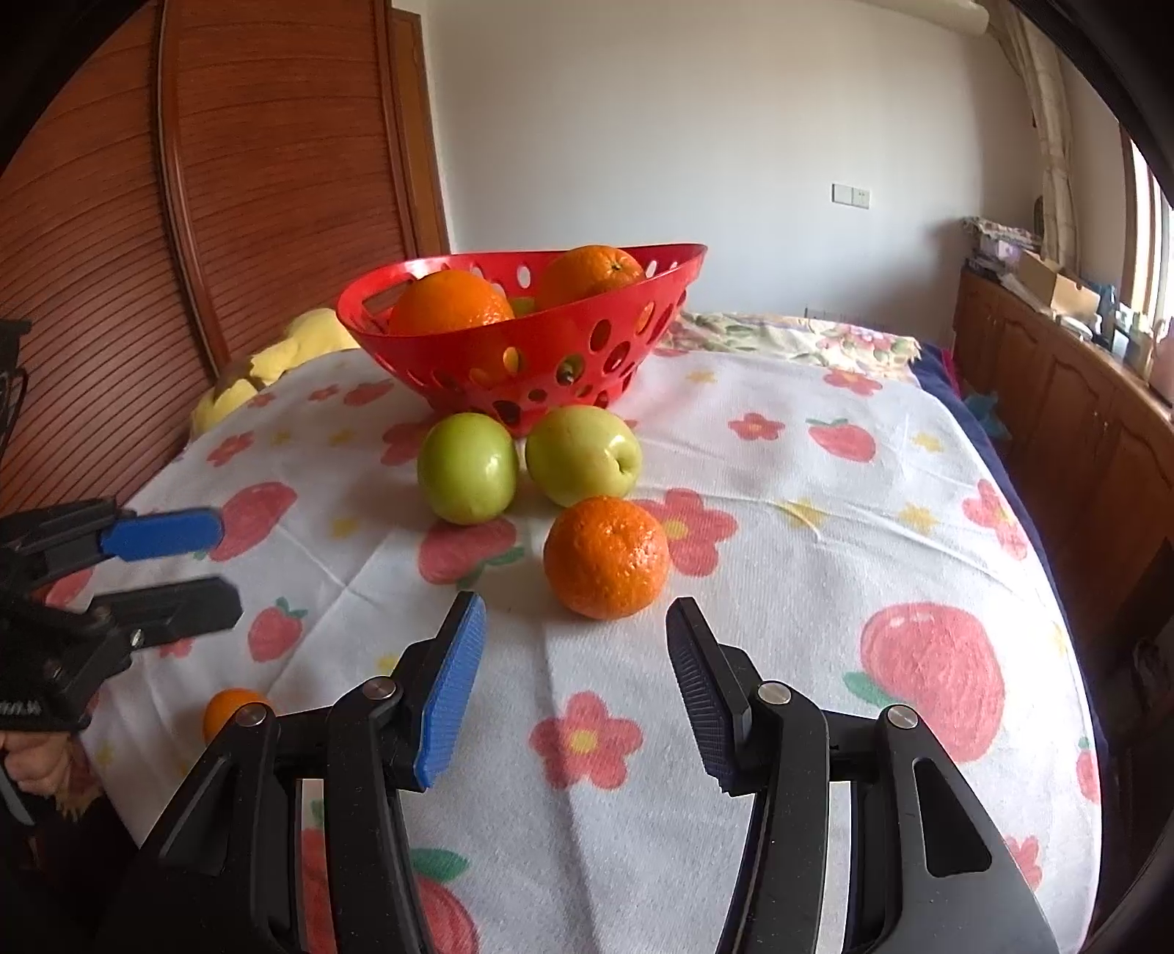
[request] Hey, quick question: would the orange @ [605, 555] be too wide for the gripper if the fingers open to 6 cm?
[reply] No.
[request] The orange @ [605, 555] doesn't move. Which way, right or left, does the yellow plush toy need to travel in the image to reach it?
[reply] Right.
[request] The yellow plush toy is the target. Which way does the red basket @ [580, 352] have to move in the image to reach it, right or left?
[reply] Left.
[request] At a 10 cm opening, is the green apple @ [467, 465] too wide for the gripper fingers?
[reply] No.
[request] When the yellow plush toy is the comparison point, does the red basket @ [580, 352] sit closer to the camera or farther from it?
[reply] Closer.
[request] For the yellow plush toy to reach the orange @ [605, 555], which vertical direction in the image does it need to move?
[reply] Down.
